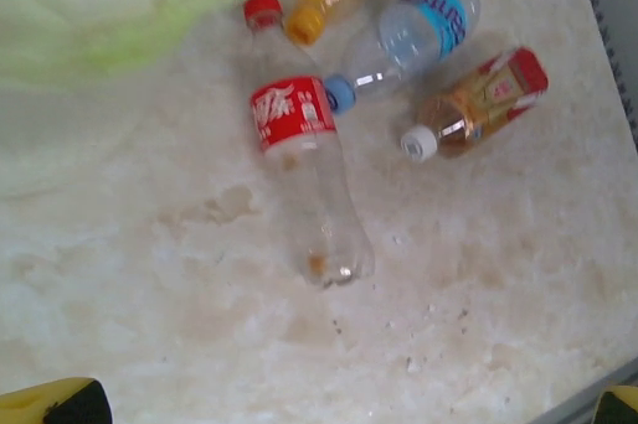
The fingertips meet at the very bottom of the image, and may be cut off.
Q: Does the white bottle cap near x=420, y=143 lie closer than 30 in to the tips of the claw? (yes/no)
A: yes
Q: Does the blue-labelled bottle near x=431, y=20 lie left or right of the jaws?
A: right
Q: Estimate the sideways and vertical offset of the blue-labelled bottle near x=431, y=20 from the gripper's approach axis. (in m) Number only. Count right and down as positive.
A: [0.072, -0.048]
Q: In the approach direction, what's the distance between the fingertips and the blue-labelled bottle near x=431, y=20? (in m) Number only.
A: 0.406
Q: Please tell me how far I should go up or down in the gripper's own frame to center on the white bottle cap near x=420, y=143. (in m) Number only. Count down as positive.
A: 0.052
